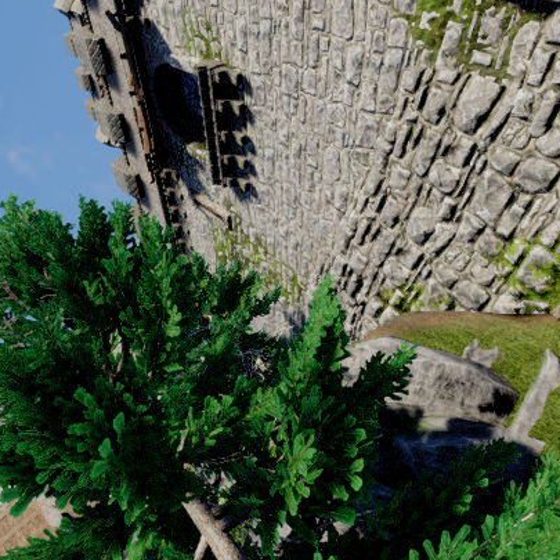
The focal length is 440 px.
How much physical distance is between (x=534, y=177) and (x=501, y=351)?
2823 millimetres

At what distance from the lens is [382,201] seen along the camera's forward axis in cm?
1013

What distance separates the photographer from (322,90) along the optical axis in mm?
10027

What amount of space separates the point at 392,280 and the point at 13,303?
869 cm

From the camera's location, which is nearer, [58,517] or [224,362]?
[224,362]

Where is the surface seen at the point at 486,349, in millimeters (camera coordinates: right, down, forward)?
(3265, 1054, 7689)

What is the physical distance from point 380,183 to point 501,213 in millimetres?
2678

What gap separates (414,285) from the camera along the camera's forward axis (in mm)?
10594

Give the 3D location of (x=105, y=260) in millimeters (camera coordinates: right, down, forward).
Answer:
(-1590, -183, 3880)

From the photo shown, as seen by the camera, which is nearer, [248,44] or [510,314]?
[510,314]

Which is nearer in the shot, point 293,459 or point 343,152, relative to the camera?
point 293,459

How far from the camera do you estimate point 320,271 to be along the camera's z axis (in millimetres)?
13563

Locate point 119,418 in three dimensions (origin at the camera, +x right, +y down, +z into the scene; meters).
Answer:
(-0.88, 0.74, 2.43)

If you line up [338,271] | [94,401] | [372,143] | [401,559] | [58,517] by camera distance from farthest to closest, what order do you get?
[58,517] > [338,271] > [372,143] > [401,559] > [94,401]

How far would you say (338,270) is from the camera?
1262 centimetres

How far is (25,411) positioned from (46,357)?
298 mm

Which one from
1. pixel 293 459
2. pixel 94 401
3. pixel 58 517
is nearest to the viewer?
pixel 94 401

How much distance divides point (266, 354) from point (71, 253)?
9.46 metres

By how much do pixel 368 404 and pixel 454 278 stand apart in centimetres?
677

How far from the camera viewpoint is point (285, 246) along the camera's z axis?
48.7ft

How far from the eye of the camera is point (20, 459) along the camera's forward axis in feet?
9.89

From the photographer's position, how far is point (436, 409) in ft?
22.5

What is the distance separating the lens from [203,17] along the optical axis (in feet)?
37.1
